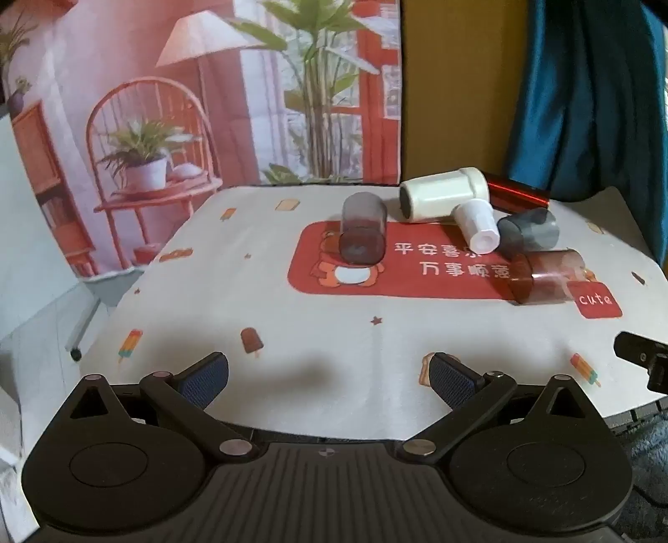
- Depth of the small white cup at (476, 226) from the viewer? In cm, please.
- The small white cup at (476, 226) has a depth from the camera of 39.5 centimetres.
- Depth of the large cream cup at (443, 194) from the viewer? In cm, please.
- The large cream cup at (443, 194) has a depth from the camera of 44.0 centimetres.
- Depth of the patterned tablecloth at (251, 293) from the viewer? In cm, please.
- The patterned tablecloth at (251, 293) has a depth from the camera of 38.3 centimetres.
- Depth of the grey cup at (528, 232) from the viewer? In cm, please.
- The grey cup at (528, 232) has a depth from the camera of 36.5 centimetres.
